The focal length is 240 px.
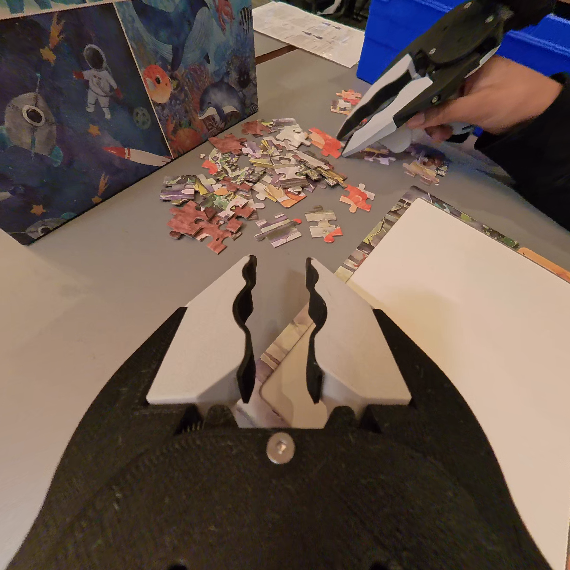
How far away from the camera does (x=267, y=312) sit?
0.184m

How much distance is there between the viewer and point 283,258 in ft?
0.693

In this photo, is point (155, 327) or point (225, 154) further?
point (225, 154)

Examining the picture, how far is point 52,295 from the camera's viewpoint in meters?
0.170

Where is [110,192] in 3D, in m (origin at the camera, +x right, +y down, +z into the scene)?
(-0.159, -0.085, 0.218)

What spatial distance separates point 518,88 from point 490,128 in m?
0.034

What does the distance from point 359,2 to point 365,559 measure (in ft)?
15.289

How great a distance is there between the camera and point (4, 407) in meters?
0.135

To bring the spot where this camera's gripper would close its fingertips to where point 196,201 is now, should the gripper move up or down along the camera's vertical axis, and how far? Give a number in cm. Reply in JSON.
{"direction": "up", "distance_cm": 6.6}

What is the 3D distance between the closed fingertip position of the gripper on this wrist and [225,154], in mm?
190

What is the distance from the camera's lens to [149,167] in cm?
23.7

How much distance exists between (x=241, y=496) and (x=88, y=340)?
0.168 m

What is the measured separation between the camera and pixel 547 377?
0.605 feet

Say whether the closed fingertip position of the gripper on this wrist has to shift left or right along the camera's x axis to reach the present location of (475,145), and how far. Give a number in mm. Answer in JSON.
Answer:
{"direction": "right", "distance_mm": 234}

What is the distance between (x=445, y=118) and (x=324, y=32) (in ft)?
1.517

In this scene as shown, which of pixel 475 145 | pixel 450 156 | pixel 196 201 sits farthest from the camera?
pixel 450 156

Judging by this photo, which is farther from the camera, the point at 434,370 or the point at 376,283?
the point at 376,283

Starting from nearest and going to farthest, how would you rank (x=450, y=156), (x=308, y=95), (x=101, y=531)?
(x=101, y=531) → (x=450, y=156) → (x=308, y=95)

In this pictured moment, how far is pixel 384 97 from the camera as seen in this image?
27.9cm

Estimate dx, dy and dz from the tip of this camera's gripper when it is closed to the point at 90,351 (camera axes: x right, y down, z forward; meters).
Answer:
(-0.126, 0.057, 0.003)

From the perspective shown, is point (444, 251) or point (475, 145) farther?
point (475, 145)

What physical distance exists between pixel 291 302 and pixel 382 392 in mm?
128

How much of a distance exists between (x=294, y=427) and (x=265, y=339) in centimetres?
5.8

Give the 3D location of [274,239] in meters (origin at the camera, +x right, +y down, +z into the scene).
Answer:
(-0.010, -0.042, 0.220)

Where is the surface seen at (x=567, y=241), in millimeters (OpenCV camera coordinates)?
(315, -48, 267)

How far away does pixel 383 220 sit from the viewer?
0.820 ft

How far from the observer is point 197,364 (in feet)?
0.237
